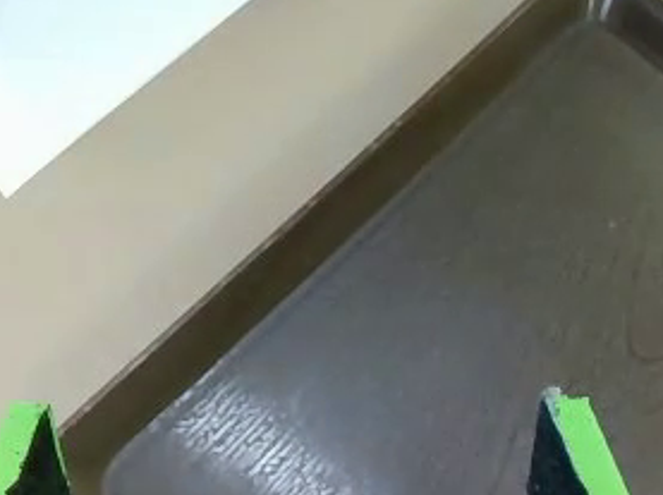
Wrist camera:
1. Could you estimate how far the surface at (499,319) is from the camera? Roughly is fine.
390mm
2. So is the surface at (254,460) further from the camera than 300mm, would you say? (yes/no)
yes
3. Can you measure the surface at (254,460) to the surface at (609,412)? Roughly is fine.
159mm
4. I need to know: is the surface at (80,388) over 190mm from the camera? (yes/no)
yes
5. I'd like the distance from the camera to the surface at (530,283). Roughly is fine.
395mm
6. What is the direct line distance between the surface at (80,388) and the surface at (499,319)? Roughly is fine.
195mm
7. the depth at the surface at (534,149)? Roughly is fine.
417mm
8. In three-dimensional space, how far apart are the surface at (534,149) and the surface at (530,283)? Roughly is fine.
69mm
